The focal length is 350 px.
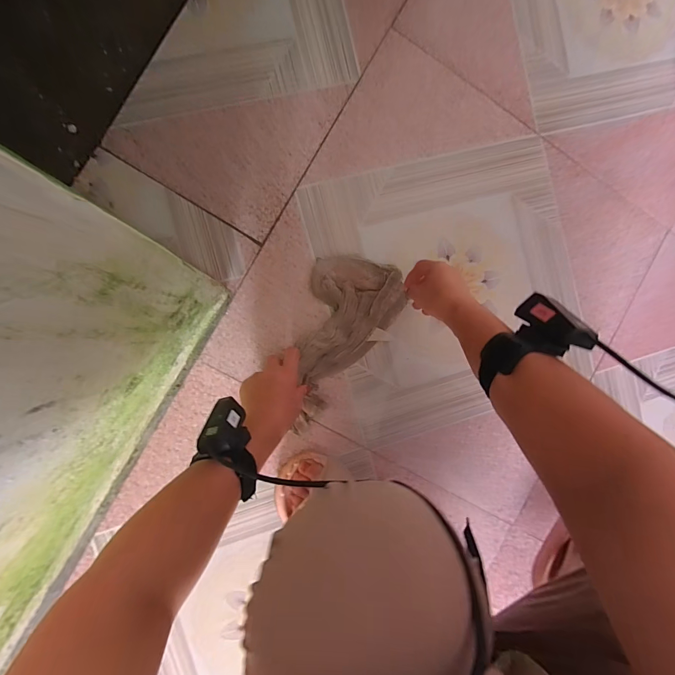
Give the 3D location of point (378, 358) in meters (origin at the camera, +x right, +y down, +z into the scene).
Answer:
(0.067, 0.034, 0.574)

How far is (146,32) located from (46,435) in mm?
636

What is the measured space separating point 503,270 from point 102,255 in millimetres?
591

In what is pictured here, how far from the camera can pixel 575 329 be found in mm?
293

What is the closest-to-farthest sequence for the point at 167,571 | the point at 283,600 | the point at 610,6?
1. the point at 283,600
2. the point at 167,571
3. the point at 610,6

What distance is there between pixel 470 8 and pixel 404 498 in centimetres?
75.3

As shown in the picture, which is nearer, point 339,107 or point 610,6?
point 339,107

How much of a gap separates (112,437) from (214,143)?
427mm

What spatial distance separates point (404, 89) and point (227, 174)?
31.0 centimetres

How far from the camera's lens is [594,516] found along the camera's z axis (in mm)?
215

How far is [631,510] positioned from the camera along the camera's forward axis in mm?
198

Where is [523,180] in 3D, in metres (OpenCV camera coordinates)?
(0.319, -0.269, 0.606)

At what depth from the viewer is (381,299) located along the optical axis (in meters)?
0.558

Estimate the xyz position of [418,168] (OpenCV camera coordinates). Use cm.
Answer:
(13.1, -27.1, 56.9)

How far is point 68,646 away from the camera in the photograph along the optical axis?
0.689 ft

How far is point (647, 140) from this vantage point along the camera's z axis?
25.28 inches

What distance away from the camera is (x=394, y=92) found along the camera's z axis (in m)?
0.557

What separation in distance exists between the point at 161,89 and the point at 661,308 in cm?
92.0

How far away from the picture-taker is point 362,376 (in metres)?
0.570

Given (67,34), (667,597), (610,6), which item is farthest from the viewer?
(610,6)

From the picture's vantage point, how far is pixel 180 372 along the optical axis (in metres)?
0.517

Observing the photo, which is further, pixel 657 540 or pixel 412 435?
pixel 412 435

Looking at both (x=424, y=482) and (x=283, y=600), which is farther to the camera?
(x=424, y=482)
